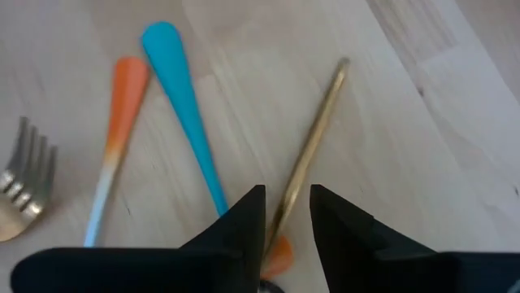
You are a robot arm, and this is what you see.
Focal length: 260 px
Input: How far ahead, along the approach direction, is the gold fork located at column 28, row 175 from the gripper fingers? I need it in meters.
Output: 0.017 m
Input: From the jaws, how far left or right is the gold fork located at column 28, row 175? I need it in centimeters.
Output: 12.4 cm left
